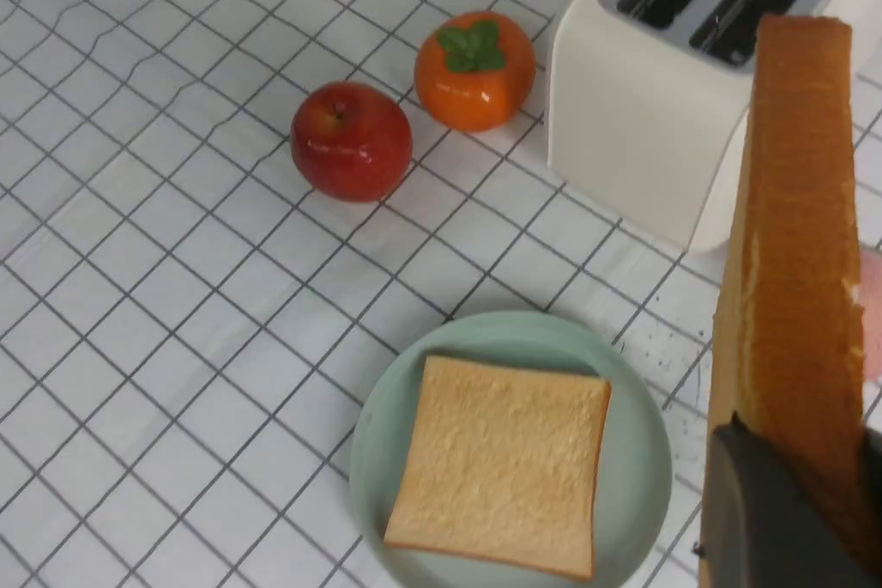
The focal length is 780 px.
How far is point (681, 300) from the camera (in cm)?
51.1
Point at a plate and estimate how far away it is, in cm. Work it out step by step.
Position in the image: (516, 340)
Endpoints: (352, 450), (668, 450)
Size in pixels = 668 - 352 = 316 px
Real size ~ 19.3 cm
Distance from the camera = focal length * real size / size in pixels = 780 * 19.3 / 316 = 47.6 cm
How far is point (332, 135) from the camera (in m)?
0.510
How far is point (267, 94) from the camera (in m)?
0.635
